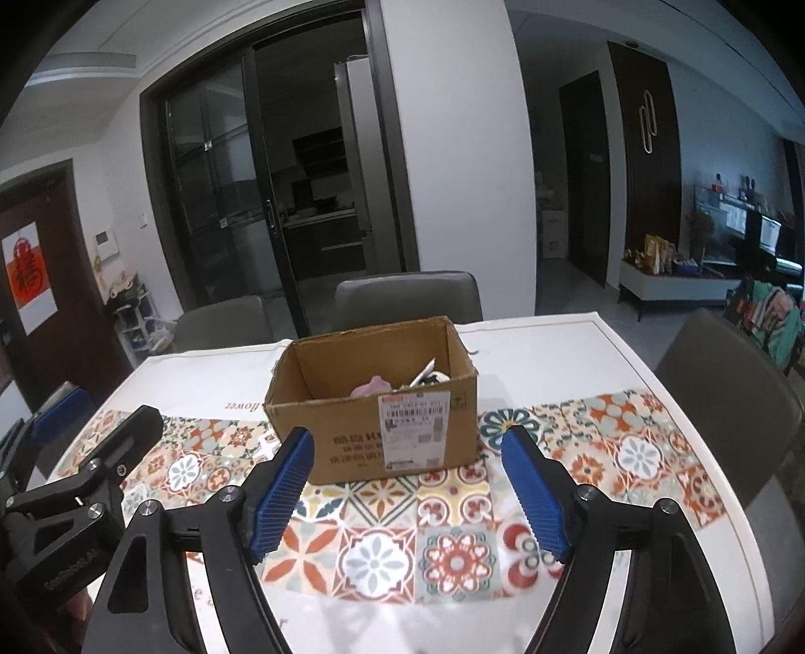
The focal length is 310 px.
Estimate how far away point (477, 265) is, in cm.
143.7
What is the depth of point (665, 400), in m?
0.387
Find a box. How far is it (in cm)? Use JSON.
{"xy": [428, 430], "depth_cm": 33.2}
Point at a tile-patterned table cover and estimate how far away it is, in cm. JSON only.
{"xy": [443, 535], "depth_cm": 30.1}
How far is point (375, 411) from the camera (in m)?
0.311
